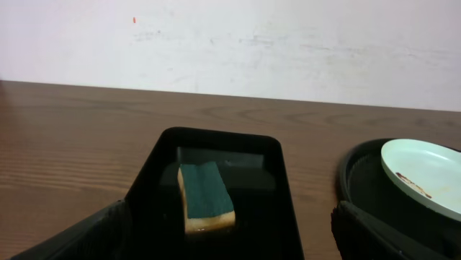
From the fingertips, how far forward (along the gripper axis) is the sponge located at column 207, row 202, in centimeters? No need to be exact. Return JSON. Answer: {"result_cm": 13}
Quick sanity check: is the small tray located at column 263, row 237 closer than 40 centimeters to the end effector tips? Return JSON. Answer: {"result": true}
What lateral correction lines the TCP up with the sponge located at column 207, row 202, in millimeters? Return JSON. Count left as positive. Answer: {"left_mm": 29}
